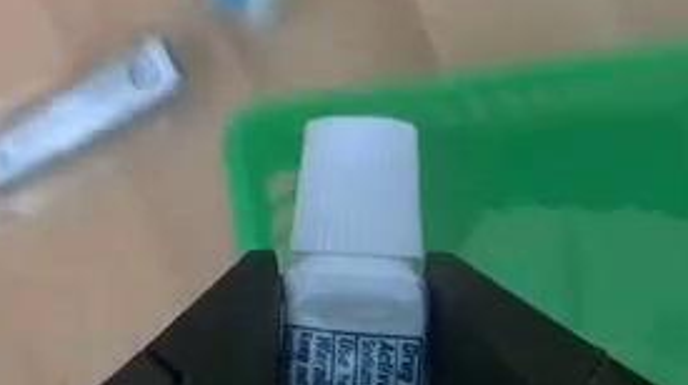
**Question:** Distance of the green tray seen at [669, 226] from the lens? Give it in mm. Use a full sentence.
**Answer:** In camera coordinates, the green tray seen at [669, 226] has a depth of 202 mm.

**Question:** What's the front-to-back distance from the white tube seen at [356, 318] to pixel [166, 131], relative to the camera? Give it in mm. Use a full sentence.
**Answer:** The depth gap between the white tube seen at [356, 318] and the farther pixel [166, 131] is 136 mm.

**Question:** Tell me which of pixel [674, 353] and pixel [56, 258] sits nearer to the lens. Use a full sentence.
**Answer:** Measured from the camera, the closer of pixel [674, 353] and pixel [56, 258] is pixel [674, 353].

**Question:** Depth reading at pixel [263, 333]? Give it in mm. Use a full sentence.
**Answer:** Relative to the camera, pixel [263, 333] sits at a depth of 80 mm.

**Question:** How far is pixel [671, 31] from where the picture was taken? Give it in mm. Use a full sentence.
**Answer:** Pixel [671, 31] appears at a camera distance of 194 mm.

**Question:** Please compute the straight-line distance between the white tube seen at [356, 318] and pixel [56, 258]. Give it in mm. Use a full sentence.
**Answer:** The direct distance between the white tube seen at [356, 318] and pixel [56, 258] works out to 175 mm.

